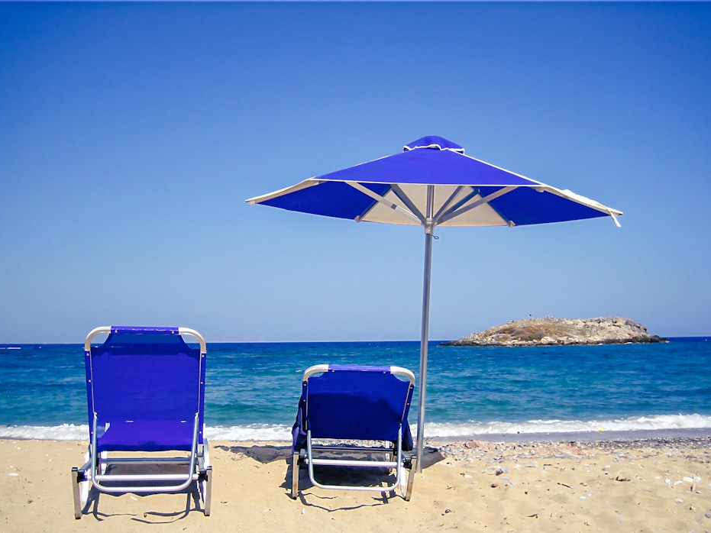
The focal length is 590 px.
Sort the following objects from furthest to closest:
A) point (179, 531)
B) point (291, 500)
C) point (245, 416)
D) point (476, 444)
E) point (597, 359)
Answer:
point (597, 359) → point (245, 416) → point (476, 444) → point (291, 500) → point (179, 531)

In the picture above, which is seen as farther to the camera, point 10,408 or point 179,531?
point 10,408

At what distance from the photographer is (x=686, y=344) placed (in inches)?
2055

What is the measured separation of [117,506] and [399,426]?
1.91 metres

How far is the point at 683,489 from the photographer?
4.23 m

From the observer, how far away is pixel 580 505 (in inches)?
154

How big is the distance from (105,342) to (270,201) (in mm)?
1714

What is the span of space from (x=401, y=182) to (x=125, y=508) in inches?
106

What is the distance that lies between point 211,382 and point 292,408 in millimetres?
7073

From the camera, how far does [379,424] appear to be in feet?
13.8

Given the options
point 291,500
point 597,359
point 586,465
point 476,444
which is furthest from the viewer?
point 597,359

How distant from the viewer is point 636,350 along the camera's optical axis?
127ft

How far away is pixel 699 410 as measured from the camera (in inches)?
473

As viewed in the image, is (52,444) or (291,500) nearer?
(291,500)

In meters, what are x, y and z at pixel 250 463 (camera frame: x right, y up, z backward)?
(-0.87, -1.65, -4.95)

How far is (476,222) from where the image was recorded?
5.66 metres

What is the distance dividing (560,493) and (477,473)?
0.79 meters

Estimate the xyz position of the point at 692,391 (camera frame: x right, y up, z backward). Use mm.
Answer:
(9021, -3344, -15749)

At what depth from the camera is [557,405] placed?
12402 mm

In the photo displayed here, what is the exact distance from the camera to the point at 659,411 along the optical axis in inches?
456

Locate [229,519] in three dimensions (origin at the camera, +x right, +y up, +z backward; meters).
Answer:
(-0.78, -1.56, -3.66)

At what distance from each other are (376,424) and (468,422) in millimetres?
6307

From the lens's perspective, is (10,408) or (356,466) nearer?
(356,466)
